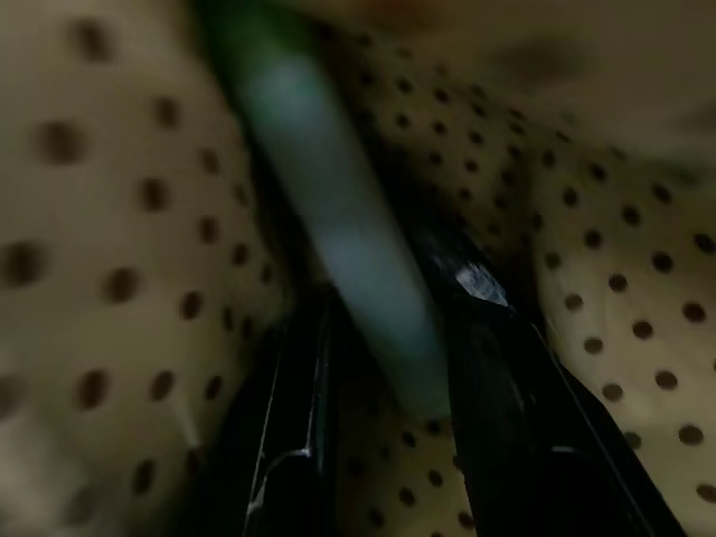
1. what is distance of the marker seen at 336,225 to the camera
Its depth is about 0.08 m.
2. Estimate the distance between the camera and the spot at 394,86.
That's 0.10 m.
3. dist the marker seen at 336,225 to the spot at 394,86?
About 0.04 m apart.
4. Compare the spot at 425,429 with the spot at 208,454: which one is closer to the camera?
The spot at 208,454 sits closer.
5. Let me check the distance from the spot at 675,260 to the spot at 425,429.
0.06 m or so.
6. The spot at 460,169 — depth?
0.10 m, roughly.
7. With the spot at 92,383 as zero, what's the depth of the spot at 671,402?
Around 0.03 m, I think.
8. What's the as-the-crow-flies distance from the spot at 208,454 to the spot at 671,402?
Close to 0.09 m.
